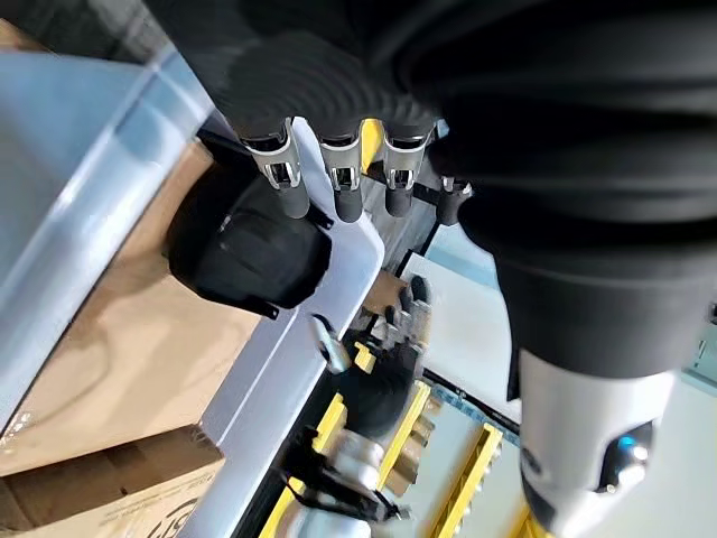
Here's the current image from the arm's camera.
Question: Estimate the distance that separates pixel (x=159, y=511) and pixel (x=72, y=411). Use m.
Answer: 0.183 m

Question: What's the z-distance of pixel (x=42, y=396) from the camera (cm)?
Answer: 27.3 cm

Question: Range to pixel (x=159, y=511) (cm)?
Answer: 40.9 cm

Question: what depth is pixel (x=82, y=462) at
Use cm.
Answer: 34.3 cm

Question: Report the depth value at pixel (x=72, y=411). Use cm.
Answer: 30.5 cm

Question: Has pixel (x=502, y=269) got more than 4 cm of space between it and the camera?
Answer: Yep

